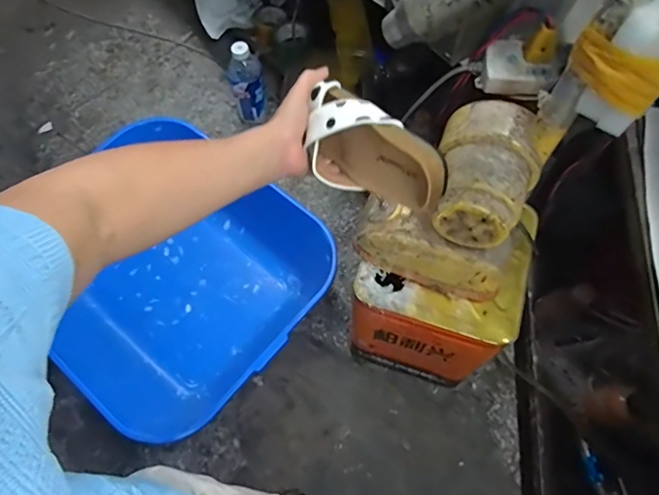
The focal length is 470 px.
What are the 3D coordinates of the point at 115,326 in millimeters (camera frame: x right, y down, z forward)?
(-465, 171, 1011)

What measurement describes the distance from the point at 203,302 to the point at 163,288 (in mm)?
102

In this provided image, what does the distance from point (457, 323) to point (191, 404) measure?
578 millimetres

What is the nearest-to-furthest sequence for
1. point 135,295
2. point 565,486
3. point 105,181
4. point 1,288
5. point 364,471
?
point 1,288
point 105,181
point 565,486
point 364,471
point 135,295

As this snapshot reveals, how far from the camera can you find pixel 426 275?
657 mm

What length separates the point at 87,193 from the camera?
324 millimetres

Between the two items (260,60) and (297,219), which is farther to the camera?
(260,60)

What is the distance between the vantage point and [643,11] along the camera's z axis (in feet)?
1.202

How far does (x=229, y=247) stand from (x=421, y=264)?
0.576m

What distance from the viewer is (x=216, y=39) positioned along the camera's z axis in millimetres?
1267

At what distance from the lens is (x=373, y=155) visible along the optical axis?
0.510 meters

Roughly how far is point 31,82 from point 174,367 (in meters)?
0.968

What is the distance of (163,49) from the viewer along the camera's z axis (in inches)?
54.48

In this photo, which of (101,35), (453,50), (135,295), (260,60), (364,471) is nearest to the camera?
(453,50)

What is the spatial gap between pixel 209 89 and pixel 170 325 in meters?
0.674

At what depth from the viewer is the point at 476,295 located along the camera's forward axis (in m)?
0.662

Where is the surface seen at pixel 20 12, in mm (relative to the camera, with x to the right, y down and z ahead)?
(-983, -749, 1485)

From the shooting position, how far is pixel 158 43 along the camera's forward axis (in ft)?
4.569

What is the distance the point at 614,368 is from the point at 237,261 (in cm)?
79.8

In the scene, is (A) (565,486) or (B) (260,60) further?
(B) (260,60)

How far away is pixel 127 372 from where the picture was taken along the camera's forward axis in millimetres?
963

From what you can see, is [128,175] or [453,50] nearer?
[128,175]

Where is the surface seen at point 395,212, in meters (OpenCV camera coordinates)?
(0.092, -0.049, 0.653)
